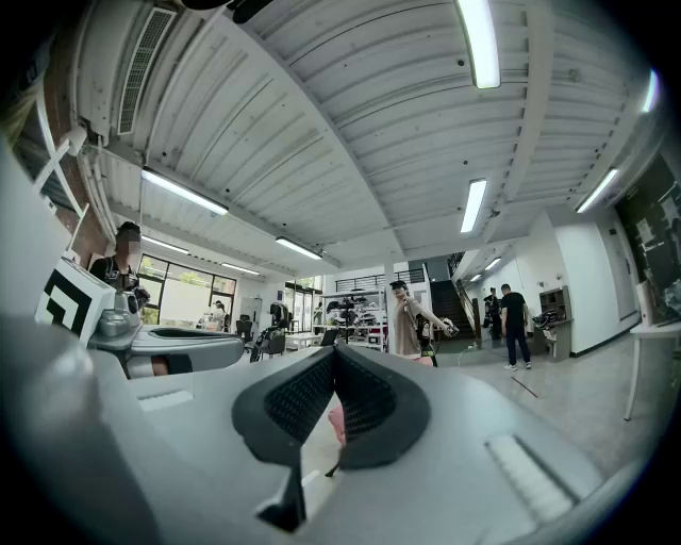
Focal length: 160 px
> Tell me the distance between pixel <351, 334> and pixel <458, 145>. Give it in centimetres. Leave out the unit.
401
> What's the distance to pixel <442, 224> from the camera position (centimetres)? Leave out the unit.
271
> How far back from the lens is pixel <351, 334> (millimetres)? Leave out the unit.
3773
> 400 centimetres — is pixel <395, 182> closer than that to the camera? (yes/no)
yes
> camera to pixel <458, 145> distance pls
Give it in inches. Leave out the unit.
48
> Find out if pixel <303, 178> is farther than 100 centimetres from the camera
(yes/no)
yes
